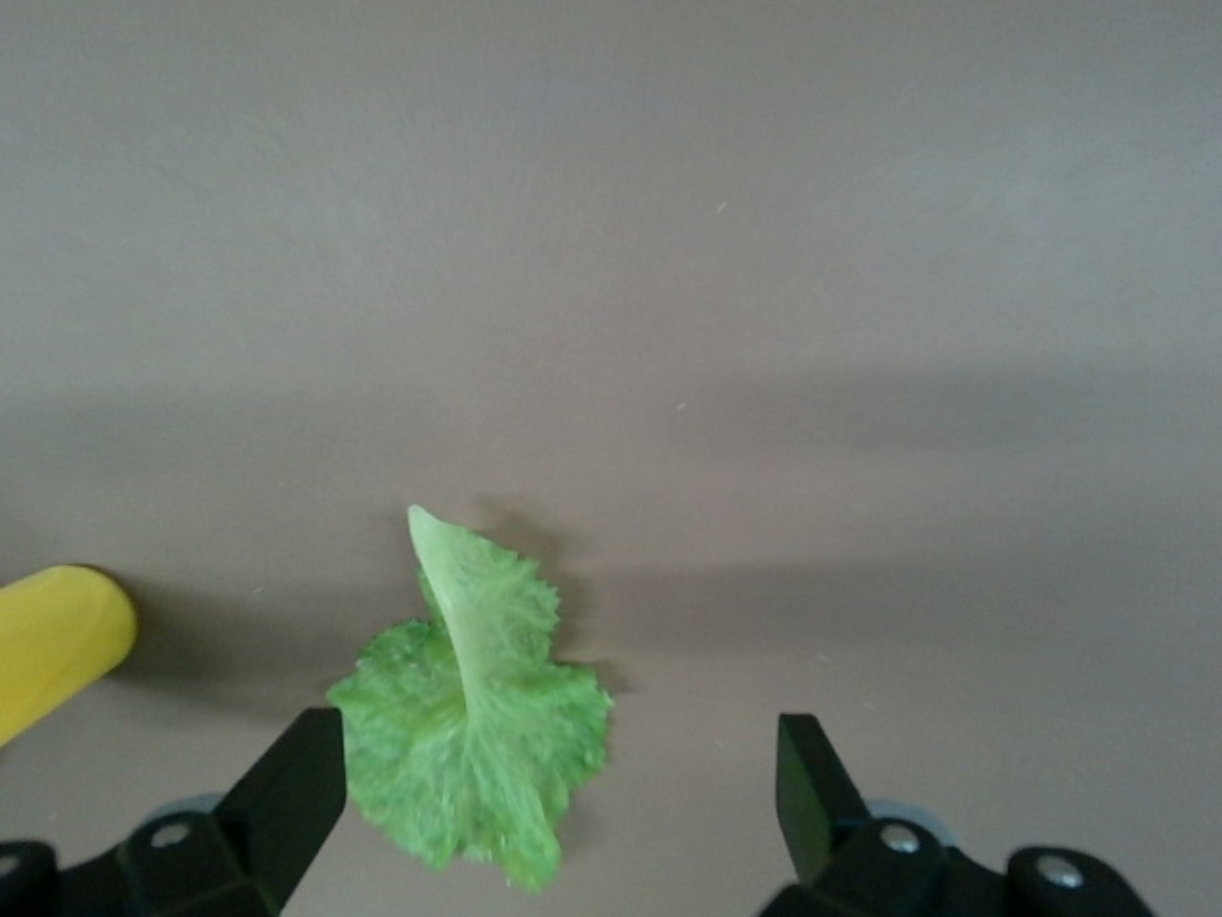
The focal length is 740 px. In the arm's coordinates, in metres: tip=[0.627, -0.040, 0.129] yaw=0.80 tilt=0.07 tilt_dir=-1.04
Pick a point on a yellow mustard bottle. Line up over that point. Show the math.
Yellow mustard bottle: pixel (65, 616)
Where the gripper would land: (591, 552)
Error right in the picture ≈ -0.190 m
Error up in the picture ≈ -0.013 m
Picture right, in the arm's axes = (cos(yaw), sin(yaw)) = (cos(0.80), sin(0.80)) = (0.697, 0.717)
Picture up, in the arm's axes = (-sin(yaw), cos(yaw)) = (-0.717, 0.697)
Move = error right * picture right + error up * picture up = -0.190 * (0.697, 0.717) + (-0.013) * (-0.717, 0.697) = (-0.123, -0.145) m
Target = tip + move = (0.627, -0.040) + (-0.123, -0.145) = (0.504, -0.185) m
Length of the move = sqrt((-0.123)^2 + (-0.145)^2) = 0.190 m
Lined up to begin with (within 0.02 m)? 0.190 >= 0.02, so no
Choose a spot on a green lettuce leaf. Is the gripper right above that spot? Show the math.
Green lettuce leaf: pixel (472, 736)
Where the gripper would land: (591, 552)
Error right in the picture ≈ -0.048 m
Error up in the picture ≈ -0.070 m
Picture right, in the arm's axes = (cos(yaw), sin(yaw)) = (cos(0.80), sin(0.80)) = (0.697, 0.717)
Picture up, in the arm's axes = (-sin(yaw), cos(yaw)) = (-0.717, 0.697)
Move = error right * picture right + error up * picture up = -0.048 * (0.697, 0.717) + (-0.070) * (-0.717, 0.697) = (0.017, -0.083) m
Target = tip + move = (0.627, -0.040) + (0.017, -0.083) = (0.644, -0.123) m
Length of the move = sqrt(0.017^2 + (-0.083)^2) = 0.085 m
Lined up (within 0.02 m)? 0.085 >= 0.02, so no
